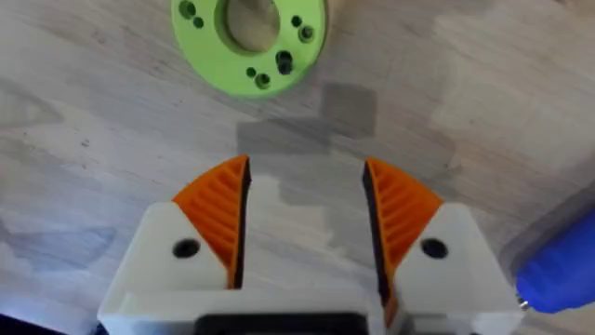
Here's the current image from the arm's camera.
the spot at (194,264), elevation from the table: 17 cm.
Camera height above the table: 23 cm.
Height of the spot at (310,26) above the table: 2 cm.
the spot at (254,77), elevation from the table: 2 cm.
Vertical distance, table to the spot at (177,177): 0 cm.
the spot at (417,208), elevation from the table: 14 cm.
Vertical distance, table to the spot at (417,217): 14 cm.
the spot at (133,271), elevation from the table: 17 cm.
